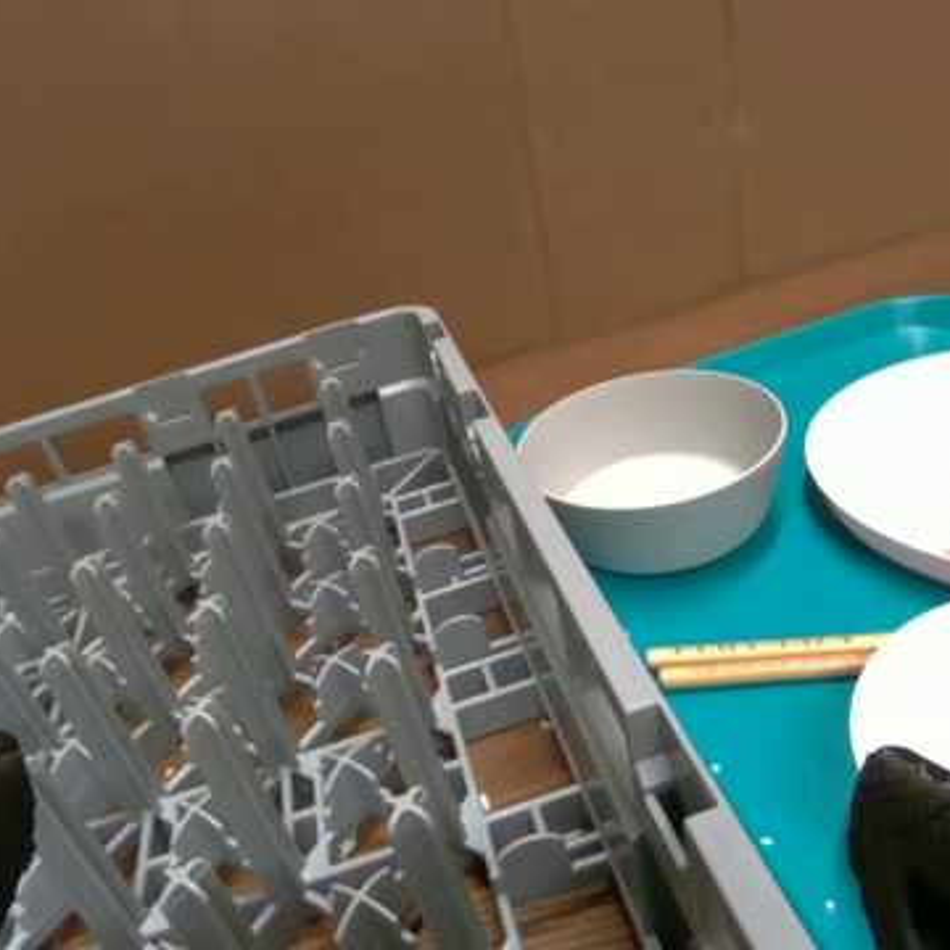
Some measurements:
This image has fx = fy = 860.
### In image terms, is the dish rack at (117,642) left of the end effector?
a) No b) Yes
b) Yes

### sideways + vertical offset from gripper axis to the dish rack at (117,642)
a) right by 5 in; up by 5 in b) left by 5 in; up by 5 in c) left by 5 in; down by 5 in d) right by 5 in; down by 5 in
c) left by 5 in; down by 5 in

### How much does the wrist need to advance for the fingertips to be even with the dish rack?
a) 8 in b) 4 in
a) 8 in

